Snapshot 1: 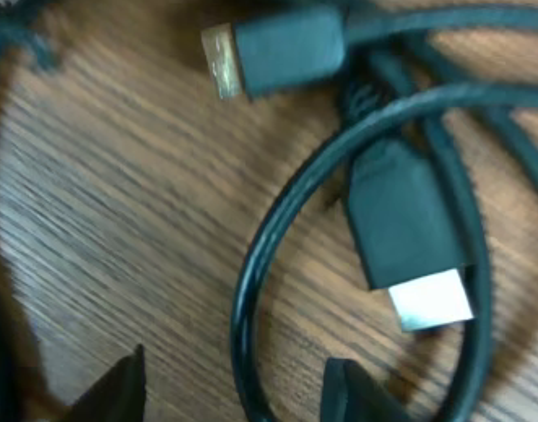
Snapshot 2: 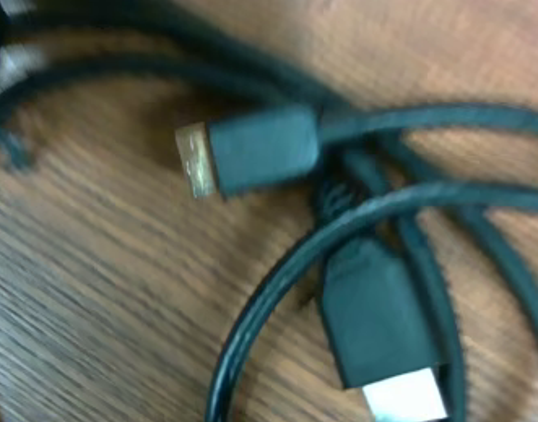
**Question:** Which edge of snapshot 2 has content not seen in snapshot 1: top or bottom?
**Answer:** Top.

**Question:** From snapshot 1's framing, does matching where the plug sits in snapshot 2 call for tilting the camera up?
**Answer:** Yes.

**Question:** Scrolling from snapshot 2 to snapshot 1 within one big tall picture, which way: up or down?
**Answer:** Down.

